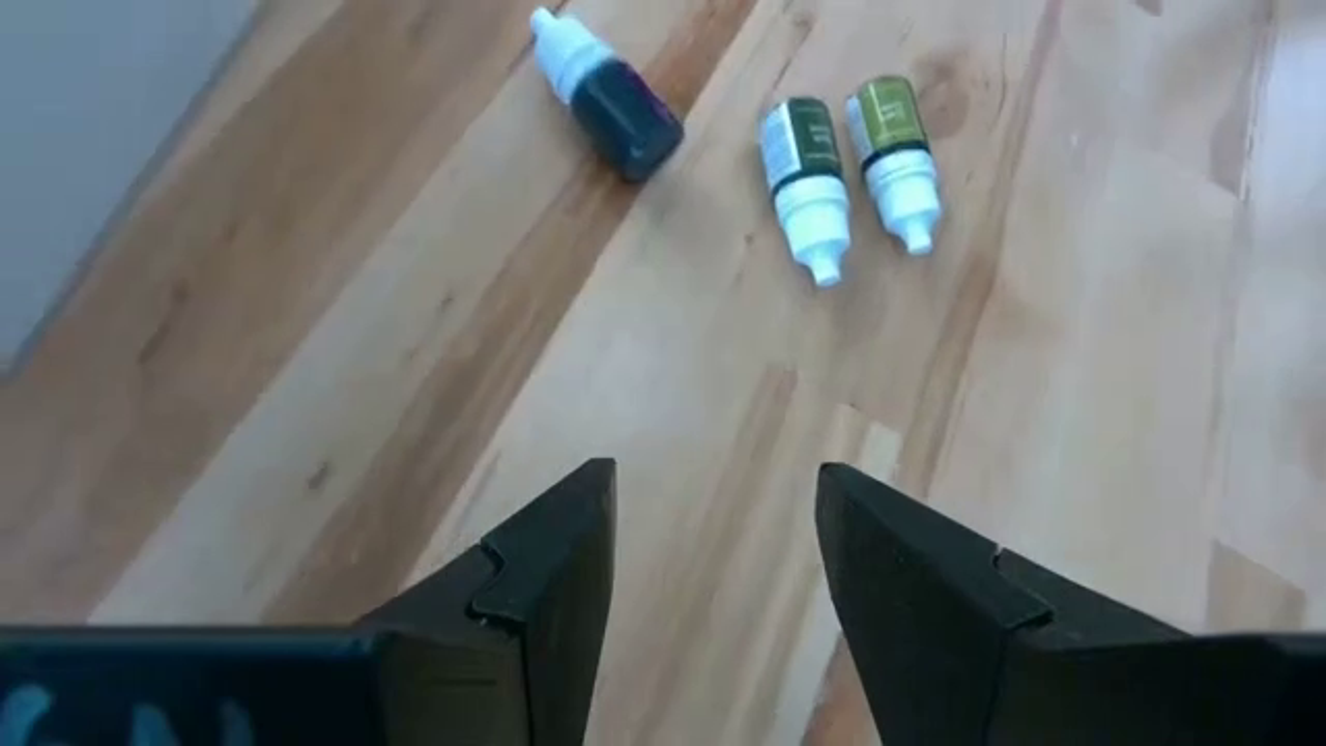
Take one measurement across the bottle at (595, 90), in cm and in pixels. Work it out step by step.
Actual size ≈ 1.7 cm
Opposite edges: (573, 110), (624, 65)
Apparent size = sqrt((624 - 573)^2 + (110 - 65)^2) = 68 px
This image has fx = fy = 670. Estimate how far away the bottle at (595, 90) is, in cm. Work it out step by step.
Depth = focal length * actual size / apparent size = 670 * 1.7 / 68 = 16.8 cm
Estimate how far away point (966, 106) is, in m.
0.21
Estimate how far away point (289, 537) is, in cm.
13.0
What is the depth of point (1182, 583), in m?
0.18
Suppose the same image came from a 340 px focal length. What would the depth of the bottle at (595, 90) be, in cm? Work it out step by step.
Depth = focal length * actual size / apparent size = 340 * 1.7 / 68 = 8.5 cm
